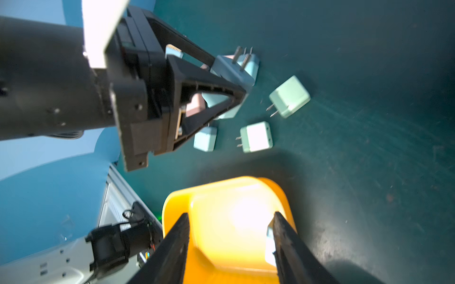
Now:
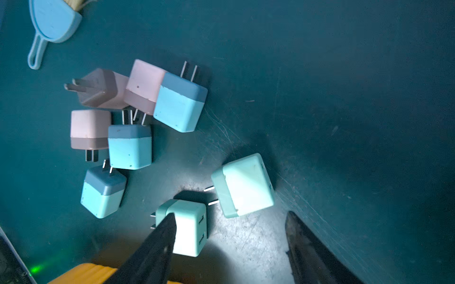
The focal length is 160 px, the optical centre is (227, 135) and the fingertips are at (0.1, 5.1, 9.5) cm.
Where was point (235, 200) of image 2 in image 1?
[285, 100]
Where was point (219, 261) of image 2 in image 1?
[284, 155]
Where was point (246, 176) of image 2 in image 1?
[290, 87]
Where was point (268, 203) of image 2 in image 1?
[306, 96]
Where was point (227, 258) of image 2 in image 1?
[289, 151]
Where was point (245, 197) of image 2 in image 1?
[291, 96]
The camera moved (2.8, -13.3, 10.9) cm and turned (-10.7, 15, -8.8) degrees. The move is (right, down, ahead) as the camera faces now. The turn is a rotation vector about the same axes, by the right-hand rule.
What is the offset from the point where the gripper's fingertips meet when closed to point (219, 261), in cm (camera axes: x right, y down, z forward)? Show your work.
In image 1: (284, 155)
Lens distortion: small
With the camera's turn undone = (284, 155) rotated by (10.7, -15, 8.8) degrees = (238, 130)
Shift in y = 130 - 261 = -131 px
Pixels from centre = 130 - 135 = -5 px
Depth = (focal length * move down - pixels from centre * move ahead) / shift = (160 * (-13.3) - (-5) * 10.9) / (-131) = (-2128 - (-54.5)) / (-131) = -2073.5 / (-131) = 15.8 cm
Right of the camera: about -0.7 cm
Down from the camera: about 11.6 cm
From the fingertips = (right, down, depth) - fingertips = (-0.7, 11.6, 15.8) - (0.1, 5.1, 9.5) = (-0.8, 6.5, 6.3) cm
Would closing now pinch that exact spot? no
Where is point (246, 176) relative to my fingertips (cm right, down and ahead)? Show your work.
In image 1: (290, 87)
Lens distortion: small, but non-square pixels can throw off triangulation
Estimated depth: about 13.1 cm
Right of the camera: about 1.6 cm
Down from the camera: about 3.2 cm
From the fingertips = (right, down, depth) - fingertips = (1.6, 3.2, 13.1) - (0.1, 5.1, 9.5) = (1.5, -1.9, 3.6) cm
Would closing now pinch that exact spot? no
